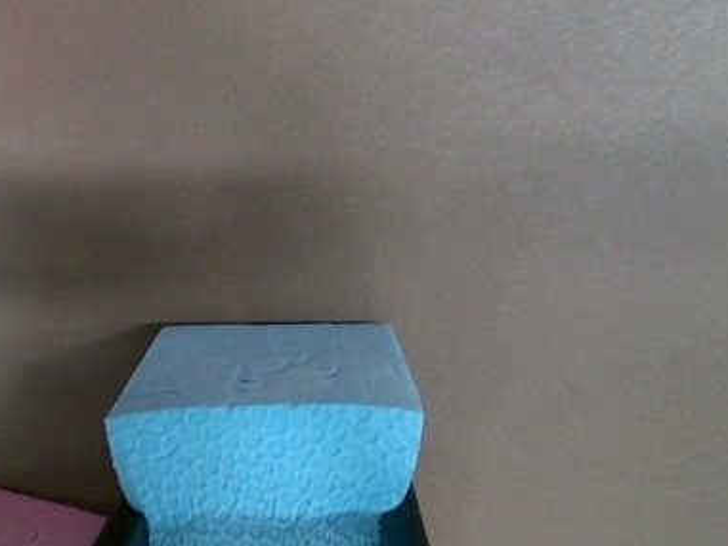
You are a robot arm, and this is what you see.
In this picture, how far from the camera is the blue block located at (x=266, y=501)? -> 5.3 inches
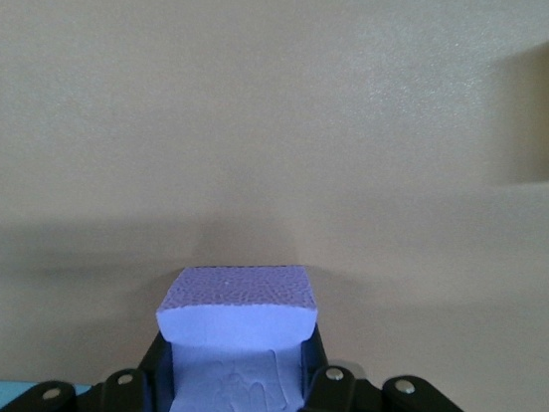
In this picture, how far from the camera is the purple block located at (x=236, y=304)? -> 5.2 inches
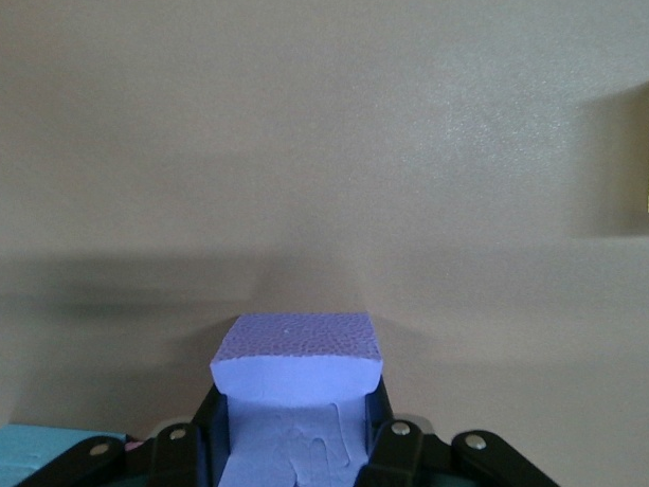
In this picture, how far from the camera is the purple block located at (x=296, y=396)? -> 5.2 inches
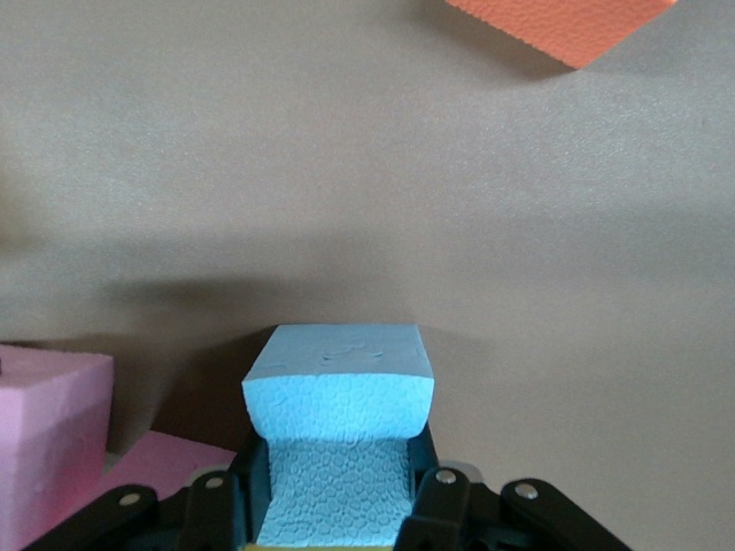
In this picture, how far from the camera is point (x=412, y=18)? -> 6.8 inches
